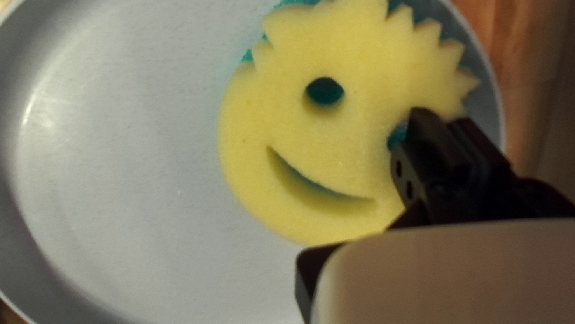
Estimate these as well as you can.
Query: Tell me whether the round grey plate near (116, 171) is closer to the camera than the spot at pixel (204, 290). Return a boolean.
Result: true
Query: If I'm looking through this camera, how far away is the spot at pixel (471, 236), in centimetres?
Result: I'd estimate 7.9 centimetres.
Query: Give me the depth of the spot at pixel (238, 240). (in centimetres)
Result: Its depth is about 23.1 centimetres.
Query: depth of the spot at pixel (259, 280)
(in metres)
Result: Somewhere near 0.248 metres.
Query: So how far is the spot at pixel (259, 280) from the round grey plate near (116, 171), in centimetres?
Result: Looks like 10.6 centimetres.
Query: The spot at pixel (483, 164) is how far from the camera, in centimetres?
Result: The camera is 12.1 centimetres from the spot at pixel (483, 164).
